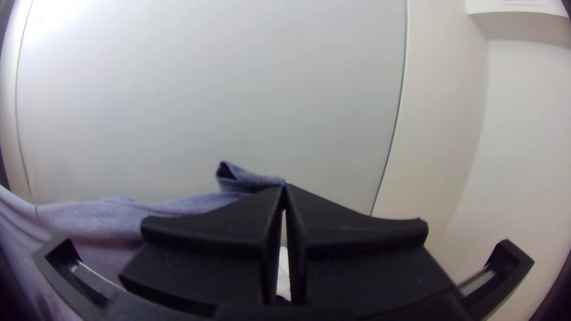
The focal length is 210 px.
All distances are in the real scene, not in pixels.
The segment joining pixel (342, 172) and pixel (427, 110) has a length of 41 cm.
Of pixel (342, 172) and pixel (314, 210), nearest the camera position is pixel (314, 210).
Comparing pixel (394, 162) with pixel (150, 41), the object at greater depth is pixel (394, 162).
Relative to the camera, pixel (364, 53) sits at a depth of 61 cm.
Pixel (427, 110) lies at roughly 63 cm from the camera.
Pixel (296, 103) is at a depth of 61 cm.
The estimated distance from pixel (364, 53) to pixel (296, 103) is 29 cm.
